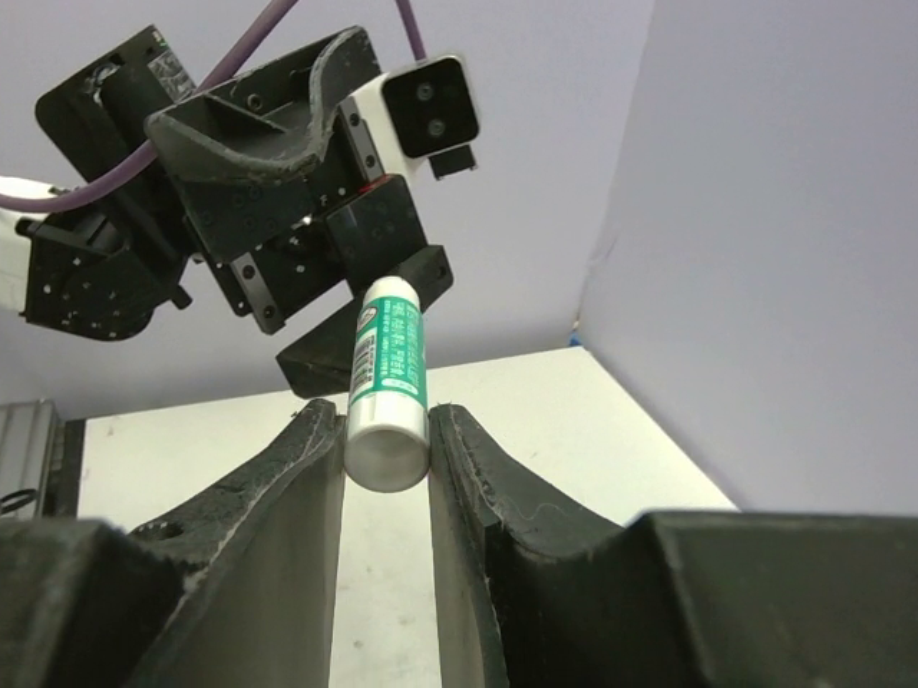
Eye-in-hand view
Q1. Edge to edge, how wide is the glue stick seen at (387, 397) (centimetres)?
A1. 1.7 cm

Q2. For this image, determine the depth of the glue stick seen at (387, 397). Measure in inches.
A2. 5.4 in

